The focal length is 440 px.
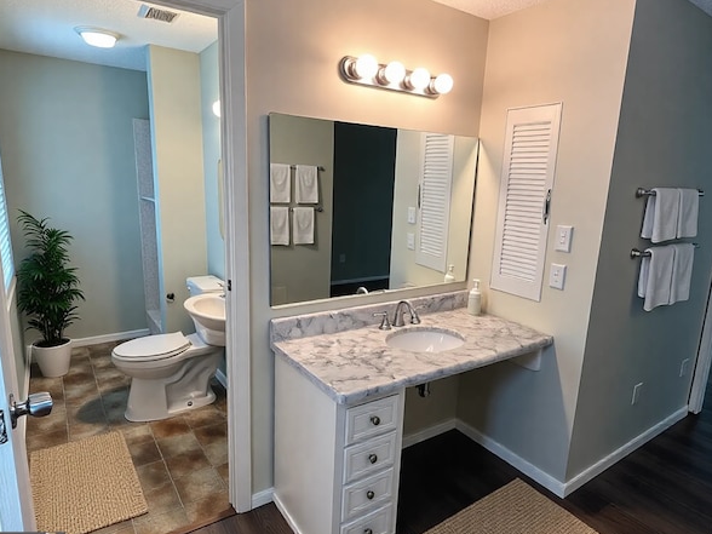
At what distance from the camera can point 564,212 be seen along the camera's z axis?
2.09 metres

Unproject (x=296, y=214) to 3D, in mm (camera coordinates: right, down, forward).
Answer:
(-273, -237, 2040)

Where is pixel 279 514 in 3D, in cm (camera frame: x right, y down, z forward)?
(-35, 114, 205)

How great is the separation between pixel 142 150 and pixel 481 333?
10.6 ft

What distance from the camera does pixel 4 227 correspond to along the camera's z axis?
3028 millimetres

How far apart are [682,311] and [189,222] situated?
3.41 m

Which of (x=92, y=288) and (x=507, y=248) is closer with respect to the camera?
(x=507, y=248)

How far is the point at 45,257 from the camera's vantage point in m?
3.39

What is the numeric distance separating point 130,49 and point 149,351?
2125mm

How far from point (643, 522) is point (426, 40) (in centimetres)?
251

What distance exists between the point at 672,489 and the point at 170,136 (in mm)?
3822

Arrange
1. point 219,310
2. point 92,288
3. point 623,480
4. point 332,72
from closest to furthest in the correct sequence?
point 332,72, point 623,480, point 219,310, point 92,288

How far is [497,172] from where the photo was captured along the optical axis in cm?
240

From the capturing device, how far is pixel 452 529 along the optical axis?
1.98 meters

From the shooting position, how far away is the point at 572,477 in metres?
2.22

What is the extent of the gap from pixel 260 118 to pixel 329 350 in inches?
39.4

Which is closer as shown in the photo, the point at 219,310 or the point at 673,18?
the point at 673,18

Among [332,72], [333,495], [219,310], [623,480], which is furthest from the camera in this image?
[219,310]

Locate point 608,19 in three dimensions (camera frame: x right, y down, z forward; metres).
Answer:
(1.07, -1.05, 1.86)

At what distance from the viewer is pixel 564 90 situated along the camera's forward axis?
2045 mm

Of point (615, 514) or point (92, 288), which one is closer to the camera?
point (615, 514)

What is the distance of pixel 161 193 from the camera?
3328 millimetres

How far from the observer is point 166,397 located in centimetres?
292
